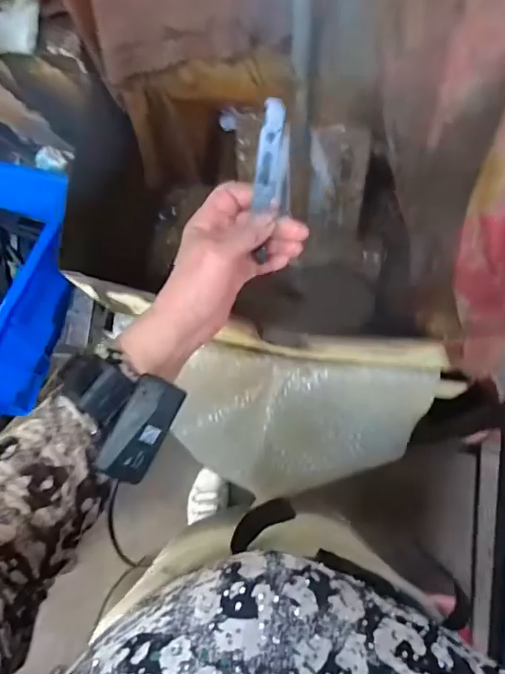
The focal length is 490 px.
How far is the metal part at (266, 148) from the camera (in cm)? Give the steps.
Opposite edges: (277, 98), (265, 213)
Real size ≈ 9.2 cm
Size in pixels = √((277 - 265)² + (213 - 98)²) = 116 px
Distance = focal length · real size / size in pixels = 490 · 9.2 / 116 = 38.9 cm
